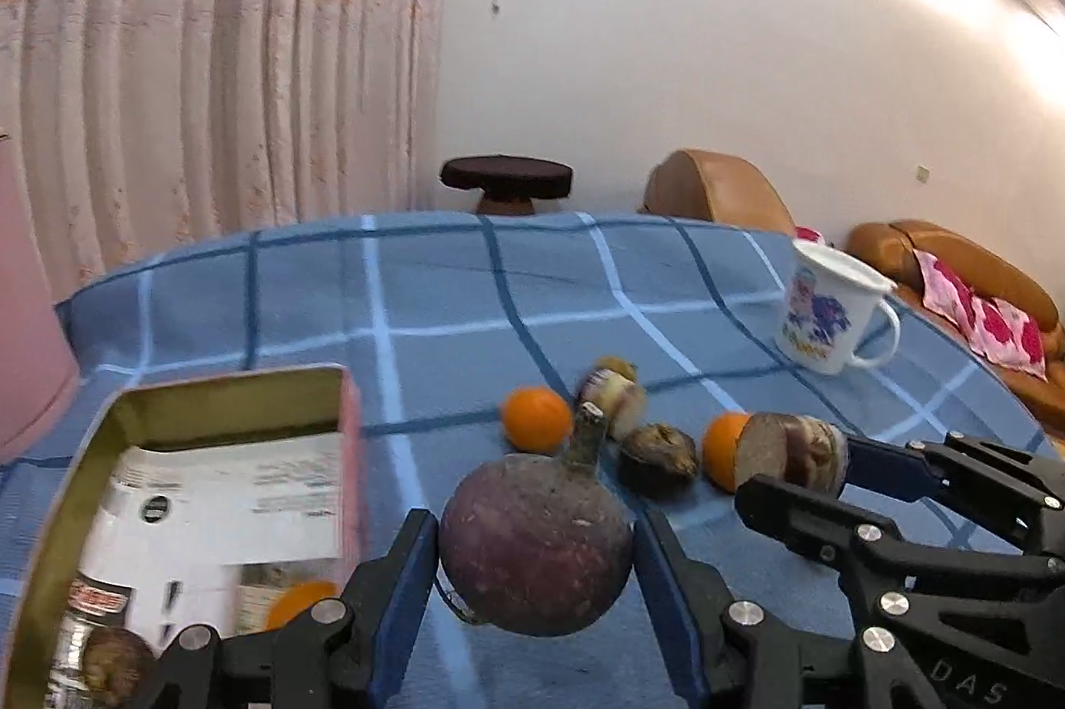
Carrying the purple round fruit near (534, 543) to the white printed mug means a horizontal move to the right in the frame.
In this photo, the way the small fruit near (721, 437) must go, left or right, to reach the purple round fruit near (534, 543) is left.
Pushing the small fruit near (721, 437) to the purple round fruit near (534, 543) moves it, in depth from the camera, closer
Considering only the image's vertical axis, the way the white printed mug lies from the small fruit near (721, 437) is up.
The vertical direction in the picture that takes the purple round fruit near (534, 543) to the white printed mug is up.
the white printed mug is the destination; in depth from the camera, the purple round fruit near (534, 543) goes farther
